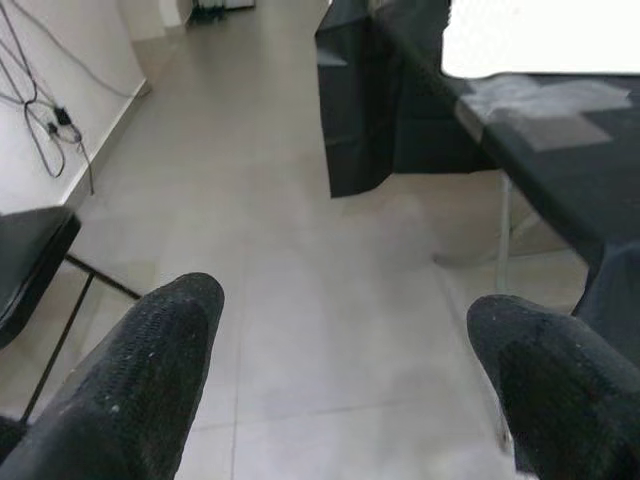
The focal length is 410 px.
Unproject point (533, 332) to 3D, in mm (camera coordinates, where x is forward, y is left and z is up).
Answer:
(77, -40, -18)

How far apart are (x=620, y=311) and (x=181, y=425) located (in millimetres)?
281

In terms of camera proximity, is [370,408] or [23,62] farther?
[23,62]

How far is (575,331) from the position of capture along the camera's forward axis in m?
0.073

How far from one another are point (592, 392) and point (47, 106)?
1746mm

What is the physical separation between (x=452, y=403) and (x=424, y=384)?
6.9 cm

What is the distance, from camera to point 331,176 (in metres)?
1.178

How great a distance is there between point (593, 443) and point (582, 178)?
280 mm

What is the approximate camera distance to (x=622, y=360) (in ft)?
0.218

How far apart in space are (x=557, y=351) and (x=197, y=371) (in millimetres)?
68

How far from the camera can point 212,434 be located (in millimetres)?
879

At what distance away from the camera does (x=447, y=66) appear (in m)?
0.467

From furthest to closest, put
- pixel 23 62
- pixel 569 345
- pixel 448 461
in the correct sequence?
pixel 23 62 → pixel 448 461 → pixel 569 345

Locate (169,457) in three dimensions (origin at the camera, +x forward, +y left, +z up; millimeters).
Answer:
(70, 26, -38)

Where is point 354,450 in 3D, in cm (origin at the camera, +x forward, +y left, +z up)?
(83.3, -6.9, -43.5)

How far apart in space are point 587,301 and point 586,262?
0.084ft

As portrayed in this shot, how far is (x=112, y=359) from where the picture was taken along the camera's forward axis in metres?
0.065

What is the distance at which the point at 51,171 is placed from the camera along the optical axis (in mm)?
1400

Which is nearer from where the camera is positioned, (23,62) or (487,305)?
(487,305)

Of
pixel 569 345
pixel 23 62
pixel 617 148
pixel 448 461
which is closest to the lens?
pixel 569 345

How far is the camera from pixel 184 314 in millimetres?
79

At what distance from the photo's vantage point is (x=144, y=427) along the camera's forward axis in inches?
2.45
